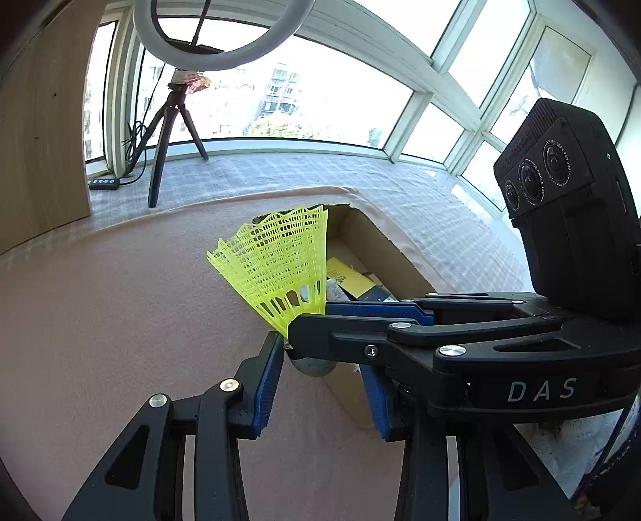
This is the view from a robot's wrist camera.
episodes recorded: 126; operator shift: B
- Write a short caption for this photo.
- Gripper at work in a bright, windowed room
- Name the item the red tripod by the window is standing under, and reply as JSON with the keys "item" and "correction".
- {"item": "a white ring, likely a ring light", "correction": "the tripod is black, not red"}
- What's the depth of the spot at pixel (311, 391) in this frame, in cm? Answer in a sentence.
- The distance from the camera to the spot at pixel (311, 391) is 23.1 cm.
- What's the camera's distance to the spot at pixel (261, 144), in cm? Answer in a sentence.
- Along the camera's viewing axis, the spot at pixel (261, 144) is 53.8 cm out.
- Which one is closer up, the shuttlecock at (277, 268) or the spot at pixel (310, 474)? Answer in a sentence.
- Comparing the shuttlecock at (277, 268) and the spot at pixel (310, 474), the smaller distance from the camera belongs to the shuttlecock at (277, 268).
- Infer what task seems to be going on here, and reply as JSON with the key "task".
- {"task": "using the gripper to move a yellow shuttlecock into or out of a cardboard box"}
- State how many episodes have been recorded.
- 126 episodes
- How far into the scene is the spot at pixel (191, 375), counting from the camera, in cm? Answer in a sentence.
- Relative to the camera, the spot at pixel (191, 375) sits at a depth of 19.6 cm.
